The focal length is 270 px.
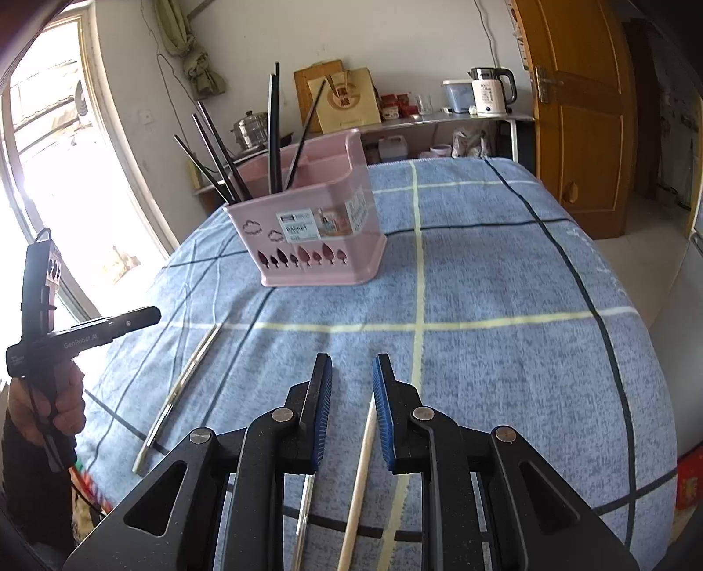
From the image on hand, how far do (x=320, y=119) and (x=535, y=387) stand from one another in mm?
1443

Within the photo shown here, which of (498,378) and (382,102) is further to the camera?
(382,102)

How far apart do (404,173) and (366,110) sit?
0.938 meters

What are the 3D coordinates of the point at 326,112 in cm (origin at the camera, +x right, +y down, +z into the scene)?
(-11.7, -93.0, 114.8)

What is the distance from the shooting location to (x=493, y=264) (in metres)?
0.240

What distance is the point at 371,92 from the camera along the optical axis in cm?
105.8

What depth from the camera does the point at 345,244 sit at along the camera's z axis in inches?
9.97

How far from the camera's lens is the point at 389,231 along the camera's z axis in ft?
1.113

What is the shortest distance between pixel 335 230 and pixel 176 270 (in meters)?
0.390

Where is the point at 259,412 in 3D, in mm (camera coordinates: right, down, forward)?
(-71, 93, 192)

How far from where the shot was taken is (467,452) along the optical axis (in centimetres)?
6.3

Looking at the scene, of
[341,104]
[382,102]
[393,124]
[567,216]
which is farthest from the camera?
[382,102]

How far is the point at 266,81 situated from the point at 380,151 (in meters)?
0.895

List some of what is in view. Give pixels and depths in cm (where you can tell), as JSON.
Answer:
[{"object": "wooden door", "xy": [580, 110]}, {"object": "kettle", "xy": [490, 90], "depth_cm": 77.5}, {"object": "window", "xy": [53, 145]}, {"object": "pink utensil basket", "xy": [312, 229], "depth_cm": 24.9}]

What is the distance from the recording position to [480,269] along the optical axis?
0.241 meters

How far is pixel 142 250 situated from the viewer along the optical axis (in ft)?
4.397

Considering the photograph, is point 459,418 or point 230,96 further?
point 230,96

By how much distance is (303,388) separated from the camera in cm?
9.4
